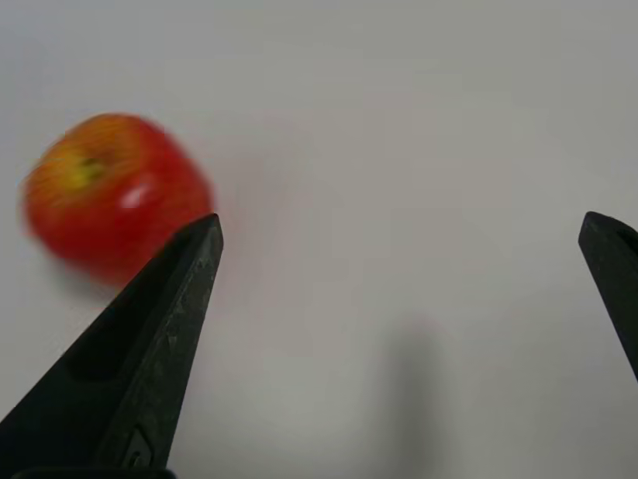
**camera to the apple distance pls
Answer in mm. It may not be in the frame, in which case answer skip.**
231

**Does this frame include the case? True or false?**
False.

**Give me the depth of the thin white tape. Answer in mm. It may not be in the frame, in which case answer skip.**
skip

